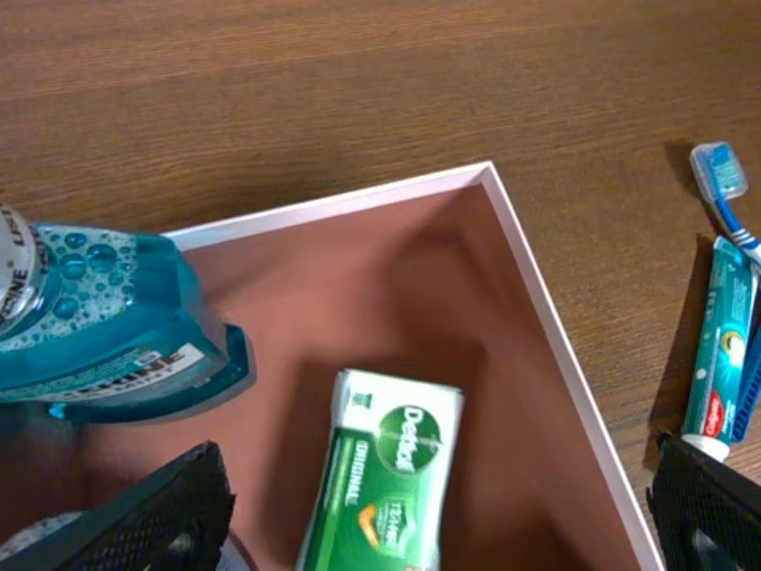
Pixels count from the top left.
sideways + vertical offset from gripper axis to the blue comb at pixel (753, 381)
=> right: 17.1 centimetres, then down: 9.9 centimetres
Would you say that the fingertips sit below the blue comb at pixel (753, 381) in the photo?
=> yep
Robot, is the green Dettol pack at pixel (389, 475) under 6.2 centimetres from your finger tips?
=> nope
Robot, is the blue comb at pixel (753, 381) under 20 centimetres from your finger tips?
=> nope
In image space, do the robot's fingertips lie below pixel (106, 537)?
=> nope
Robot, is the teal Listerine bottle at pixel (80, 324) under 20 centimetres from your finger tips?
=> yep
